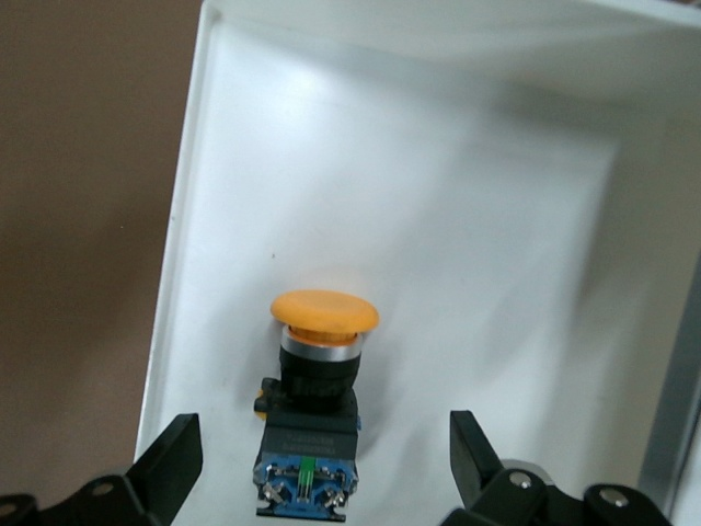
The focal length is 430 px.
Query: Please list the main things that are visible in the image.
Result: Push-button switch, white tray, gripper fingers, brown surface
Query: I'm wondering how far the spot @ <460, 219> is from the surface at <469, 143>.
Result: approx. 3.0 centimeters
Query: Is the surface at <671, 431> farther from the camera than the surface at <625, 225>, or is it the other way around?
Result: the surface at <625, 225>
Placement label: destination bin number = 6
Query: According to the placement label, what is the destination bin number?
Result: Bin number 6
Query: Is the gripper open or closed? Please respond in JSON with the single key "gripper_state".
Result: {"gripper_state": "open"}
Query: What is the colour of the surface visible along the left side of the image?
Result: The surface along the left side is brown.
